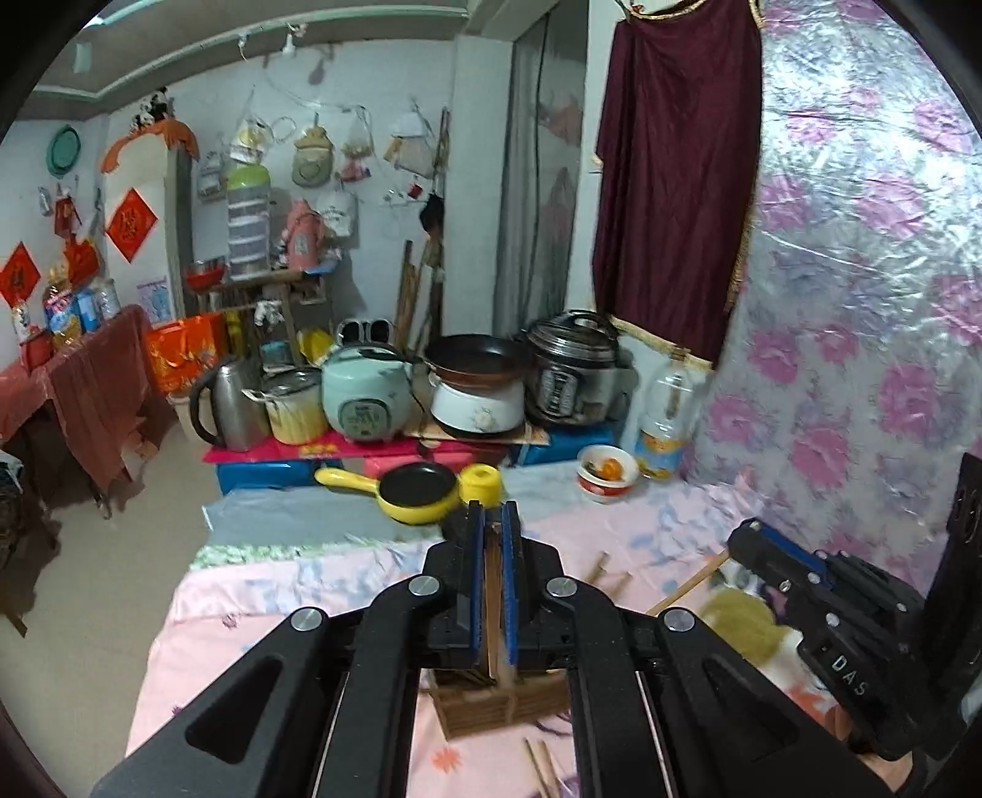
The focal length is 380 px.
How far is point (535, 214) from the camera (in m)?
1.957
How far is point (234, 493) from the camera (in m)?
0.669
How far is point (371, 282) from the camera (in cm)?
211.3
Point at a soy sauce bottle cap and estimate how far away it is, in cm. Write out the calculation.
Location: (480, 482)
Endpoints: (459, 485), (503, 485)
Span in the image = 503 - 459 = 44 px
Real span ~ 3.6 cm
Distance from the camera = focal length * real span / span in the image = 380 * 3.6 / 44 = 31.1 cm
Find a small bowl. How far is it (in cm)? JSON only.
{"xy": [605, 472], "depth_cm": 70.6}
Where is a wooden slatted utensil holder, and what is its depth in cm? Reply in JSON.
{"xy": [491, 706], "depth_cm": 27.1}
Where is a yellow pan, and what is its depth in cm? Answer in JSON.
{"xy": [418, 491], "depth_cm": 65.6}
